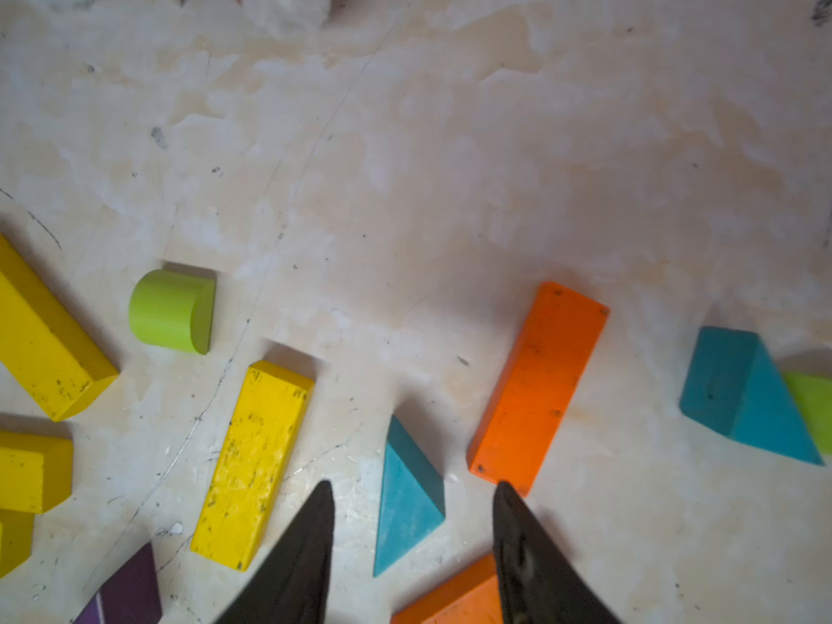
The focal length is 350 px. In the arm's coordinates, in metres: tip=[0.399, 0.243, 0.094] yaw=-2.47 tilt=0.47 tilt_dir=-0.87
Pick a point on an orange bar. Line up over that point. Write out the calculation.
Orange bar: at (464, 601)
Spot straight below the gripper: (408, 418)
Error right in the image ≈ 0.027 m
Error up in the image ≈ -0.078 m
Image right, in the arm's axes = (cos(yaw), sin(yaw)) = (cos(-2.47), sin(-2.47)) = (-0.783, -0.622)
Image up, in the arm's axes = (-sin(yaw), cos(yaw)) = (0.622, -0.783)
Move = error right · image right + error up · image up = 0.027 · (-0.783, -0.622) + (-0.078) · (0.622, -0.783) = (-0.070, 0.044) m
Goal = tip + move = (0.399, 0.243) + (-0.070, 0.044) = (0.329, 0.287) m
Distance to move = √((-0.070)² + 0.044²) = 0.083 m
Lined up to begin with (within 0.02 m)? 0.083 ≥ 0.02, so no
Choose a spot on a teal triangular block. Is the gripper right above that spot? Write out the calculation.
Teal triangular block: at (412, 495)
Spot straight below the gripper: (408, 418)
Error right in the image ≈ 0.002 m
Error up in the image ≈ -0.025 m
Image right, in the arm's axes = (cos(yaw), sin(yaw)) = (cos(-2.47), sin(-2.47)) = (-0.783, -0.622)
Image up, in the arm's axes = (-sin(yaw), cos(yaw)) = (0.622, -0.783)
Move = error right · image right + error up · image up = 0.002 · (-0.783, -0.622) + (-0.025) · (0.622, -0.783) = (-0.017, 0.018) m
Goal = tip + move = (0.399, 0.243) + (-0.017, 0.018) = (0.382, 0.261) m
Distance to move = √((-0.017)² + 0.018²) = 0.025 m
Lined up (within 0.02 m)? 0.025 ≥ 0.02, so no
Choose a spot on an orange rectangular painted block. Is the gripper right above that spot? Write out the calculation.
Orange rectangular painted block: at (561, 330)
Spot straight below the gripper: (408, 418)
Error right in the image ≈ 0.070 m
Error up in the image ≈ 0.043 m
Image right, in the arm's axes = (cos(yaw), sin(yaw)) = (cos(-2.47), sin(-2.47)) = (-0.783, -0.622)
Image up, in the arm's axes = (-sin(yaw), cos(yaw)) = (0.622, -0.783)
Move = error right · image right + error up · image up = 0.070 · (-0.783, -0.622) + 0.043 · (0.622, -0.783) = (-0.028, -0.077) m
Goal = tip + move = (0.399, 0.243) + (-0.028, -0.077) = (0.371, 0.166) m
Distance to move = √((-0.028)² + (-0.077)²) = 0.082 m
Lined up (within 0.02 m)? 0.082 ≥ 0.02, so no
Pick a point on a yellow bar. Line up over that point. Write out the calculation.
Yellow bar: at (274, 399)
Spot straight below the gripper: (408, 418)
Error right in the image ≈ -0.063 m
Error up in the image ≈ 0.011 m
Image right, in the arm's axes = (cos(yaw), sin(yaw)) = (cos(-2.47), sin(-2.47)) = (-0.783, -0.622)
Image up, in the arm's axes = (-sin(yaw), cos(yaw)) = (0.622, -0.783)
Move = error right · image right + error up · image up = -0.063 · (-0.783, -0.622) + 0.011 · (0.622, -0.783) = (0.056, 0.031) m
Goal = tip + move = (0.399, 0.243) + (0.056, 0.031) = (0.455, 0.274) m
Distance to move = √(0.056² + 0.031²) = 0.064 m
Lined up to begin with (within 0.02 m)? 0.064 ≥ 0.02, so no
